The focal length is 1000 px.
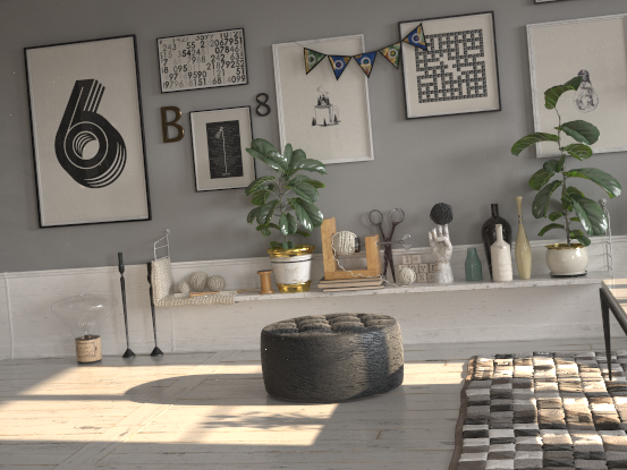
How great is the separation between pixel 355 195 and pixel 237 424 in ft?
6.93

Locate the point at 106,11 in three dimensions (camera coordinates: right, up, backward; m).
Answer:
(-1.38, 1.49, -6.56)

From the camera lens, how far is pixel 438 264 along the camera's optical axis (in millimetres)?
6100

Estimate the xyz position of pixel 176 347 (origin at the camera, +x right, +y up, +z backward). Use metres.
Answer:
(-0.91, -0.74, -6.65)

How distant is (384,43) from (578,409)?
8.95ft

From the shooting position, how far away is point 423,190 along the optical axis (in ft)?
20.6

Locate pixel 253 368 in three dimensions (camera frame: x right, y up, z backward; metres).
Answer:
(-0.36, -0.78, -5.93)

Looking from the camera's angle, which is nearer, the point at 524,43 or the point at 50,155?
the point at 524,43

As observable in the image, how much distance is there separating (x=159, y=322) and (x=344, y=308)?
125cm

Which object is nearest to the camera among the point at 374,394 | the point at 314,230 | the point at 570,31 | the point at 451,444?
the point at 451,444

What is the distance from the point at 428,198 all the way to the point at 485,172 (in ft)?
1.26

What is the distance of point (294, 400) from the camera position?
4.98 metres

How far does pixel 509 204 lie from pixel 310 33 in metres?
1.63

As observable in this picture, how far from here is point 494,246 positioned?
593cm

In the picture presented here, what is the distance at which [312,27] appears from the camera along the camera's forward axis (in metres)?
6.31

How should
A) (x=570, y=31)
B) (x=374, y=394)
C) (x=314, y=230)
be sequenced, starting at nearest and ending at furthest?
1. (x=374, y=394)
2. (x=570, y=31)
3. (x=314, y=230)

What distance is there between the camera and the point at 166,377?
584cm

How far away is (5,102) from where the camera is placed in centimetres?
675

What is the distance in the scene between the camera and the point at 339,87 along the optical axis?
629 centimetres

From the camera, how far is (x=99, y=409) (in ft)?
16.9

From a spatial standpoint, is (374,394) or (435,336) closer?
(374,394)

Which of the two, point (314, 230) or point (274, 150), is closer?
point (274, 150)

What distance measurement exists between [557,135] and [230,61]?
2078mm
